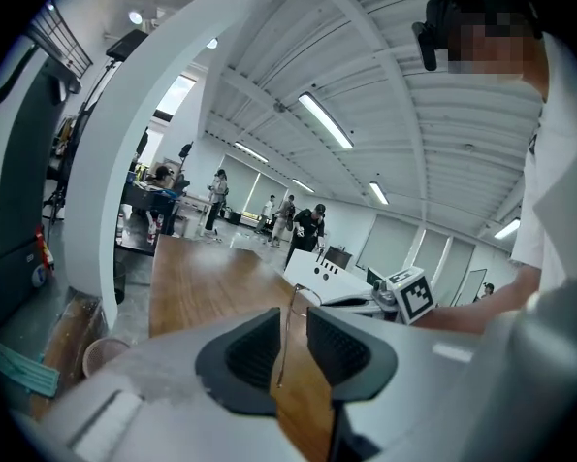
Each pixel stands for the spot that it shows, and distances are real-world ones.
distance between the spot at column 306, row 306 and the spot at column 278, row 147: 14.3 ft
more distant: the spot at column 188, row 203 or the spot at column 287, row 120: the spot at column 188, row 203
the spot at column 221, row 262 camera distance: 2.2 ft
